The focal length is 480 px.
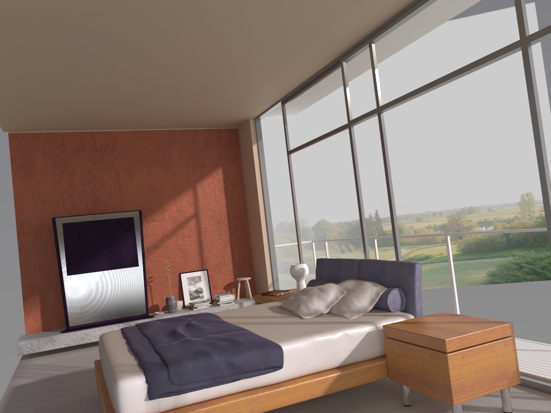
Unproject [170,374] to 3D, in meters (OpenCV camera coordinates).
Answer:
(-0.63, 1.01, 2.87)

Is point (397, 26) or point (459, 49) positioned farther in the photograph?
point (459, 49)

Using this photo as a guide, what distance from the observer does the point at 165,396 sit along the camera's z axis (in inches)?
113

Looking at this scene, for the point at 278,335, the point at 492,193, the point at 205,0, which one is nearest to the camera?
the point at 278,335

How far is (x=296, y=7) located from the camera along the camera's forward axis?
3.99m

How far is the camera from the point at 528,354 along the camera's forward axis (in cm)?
392

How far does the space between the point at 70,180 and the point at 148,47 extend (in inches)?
134

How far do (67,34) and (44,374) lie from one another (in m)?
3.73

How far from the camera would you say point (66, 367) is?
561 cm

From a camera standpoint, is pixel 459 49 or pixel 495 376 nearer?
pixel 495 376

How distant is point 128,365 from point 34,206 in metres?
4.68

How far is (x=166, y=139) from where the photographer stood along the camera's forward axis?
7.72 m

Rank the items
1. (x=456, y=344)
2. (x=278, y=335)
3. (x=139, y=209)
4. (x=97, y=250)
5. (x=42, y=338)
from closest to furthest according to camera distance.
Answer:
(x=456, y=344) → (x=278, y=335) → (x=42, y=338) → (x=97, y=250) → (x=139, y=209)

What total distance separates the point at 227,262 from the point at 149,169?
1978 mm

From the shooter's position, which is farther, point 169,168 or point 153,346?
point 169,168

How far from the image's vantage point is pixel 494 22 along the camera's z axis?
22340 millimetres

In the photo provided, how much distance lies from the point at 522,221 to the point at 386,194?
20.4 feet

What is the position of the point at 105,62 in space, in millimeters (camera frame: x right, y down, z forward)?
(-1670, -1421, 4693)

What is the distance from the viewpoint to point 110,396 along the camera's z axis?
300 centimetres

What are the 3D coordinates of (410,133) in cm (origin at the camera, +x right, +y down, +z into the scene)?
(662, -359, 2333)

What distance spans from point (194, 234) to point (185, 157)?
1.28 m

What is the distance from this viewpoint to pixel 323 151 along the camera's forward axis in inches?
966

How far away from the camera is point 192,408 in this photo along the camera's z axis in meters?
2.90
